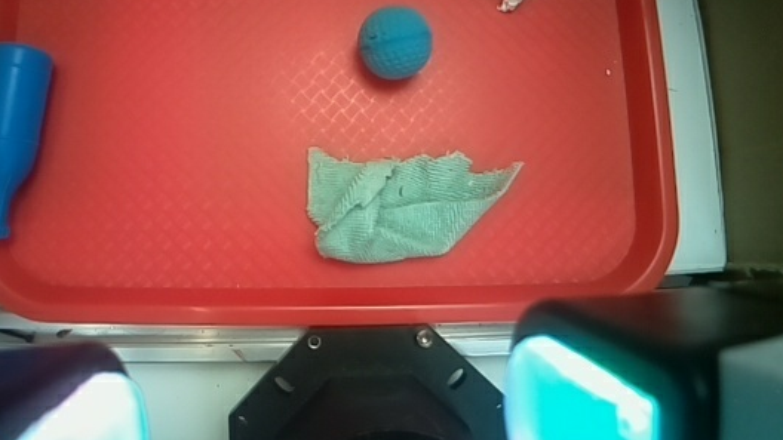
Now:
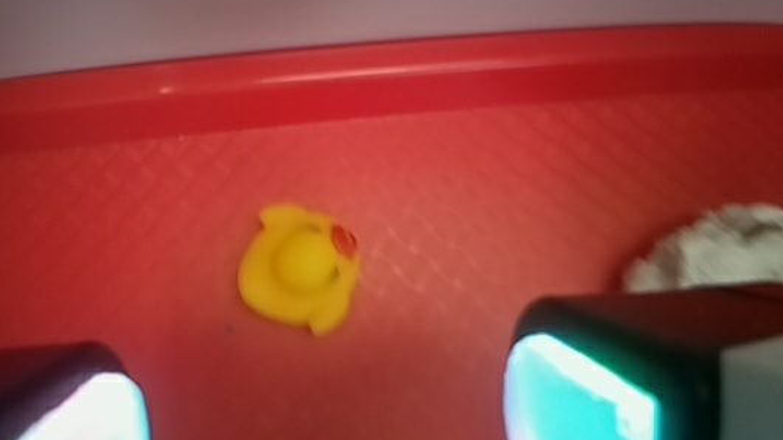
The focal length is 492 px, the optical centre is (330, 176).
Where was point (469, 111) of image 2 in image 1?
out of view
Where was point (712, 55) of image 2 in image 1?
out of view
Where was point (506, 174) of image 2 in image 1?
out of view
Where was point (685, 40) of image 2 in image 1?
out of view
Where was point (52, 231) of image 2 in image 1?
out of view
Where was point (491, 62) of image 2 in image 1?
out of view
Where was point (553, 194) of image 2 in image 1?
out of view
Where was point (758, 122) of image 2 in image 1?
out of view
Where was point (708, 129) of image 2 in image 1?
out of view
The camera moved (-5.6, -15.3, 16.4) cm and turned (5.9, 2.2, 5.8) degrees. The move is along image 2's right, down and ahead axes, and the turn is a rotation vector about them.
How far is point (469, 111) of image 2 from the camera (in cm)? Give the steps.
Same point in image 1: out of view, so can't triangulate
Depth ≈ 17.0 cm
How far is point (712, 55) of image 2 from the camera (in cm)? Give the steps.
Same point in image 1: out of view, so can't triangulate
Depth ≈ 17.1 cm
